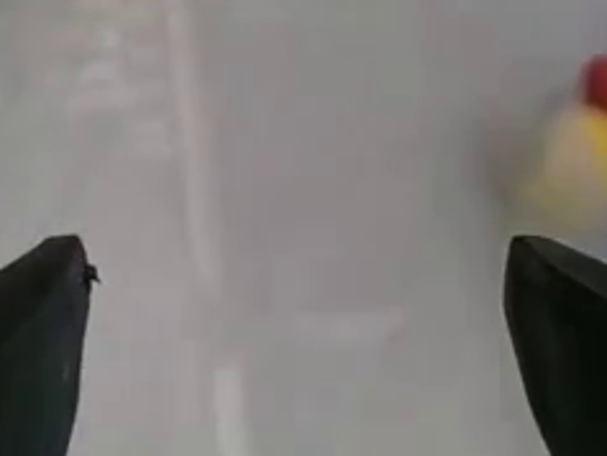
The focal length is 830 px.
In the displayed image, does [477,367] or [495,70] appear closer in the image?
[477,367]

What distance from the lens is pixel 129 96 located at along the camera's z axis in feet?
1.01

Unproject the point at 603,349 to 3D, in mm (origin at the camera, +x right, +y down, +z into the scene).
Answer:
(30, 12, 90)

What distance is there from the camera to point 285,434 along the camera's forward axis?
0.28 metres

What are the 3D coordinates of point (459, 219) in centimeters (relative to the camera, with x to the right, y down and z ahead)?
(5.9, -0.4, 32.9)

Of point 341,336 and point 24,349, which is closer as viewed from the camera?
point 24,349

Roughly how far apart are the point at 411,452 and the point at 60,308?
8.53 inches

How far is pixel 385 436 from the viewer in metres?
0.29

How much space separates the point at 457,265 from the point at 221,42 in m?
0.12

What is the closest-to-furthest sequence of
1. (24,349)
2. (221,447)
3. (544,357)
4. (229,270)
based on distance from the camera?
(24,349), (544,357), (221,447), (229,270)

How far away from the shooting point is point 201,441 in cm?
26.9

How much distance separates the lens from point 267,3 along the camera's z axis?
343 millimetres

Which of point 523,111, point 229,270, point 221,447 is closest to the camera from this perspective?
point 221,447

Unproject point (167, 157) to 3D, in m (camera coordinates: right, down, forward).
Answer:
(-0.050, -0.026, 0.303)

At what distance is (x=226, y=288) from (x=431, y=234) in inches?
3.27

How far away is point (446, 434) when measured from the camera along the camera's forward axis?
295mm

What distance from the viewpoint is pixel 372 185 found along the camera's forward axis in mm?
324

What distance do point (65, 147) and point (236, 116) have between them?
0.219 ft

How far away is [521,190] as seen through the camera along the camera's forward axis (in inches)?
13.10

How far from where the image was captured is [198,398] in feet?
0.90

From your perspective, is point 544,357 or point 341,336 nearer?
point 544,357

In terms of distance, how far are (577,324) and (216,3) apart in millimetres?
270

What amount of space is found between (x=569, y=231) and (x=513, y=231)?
2.0 cm
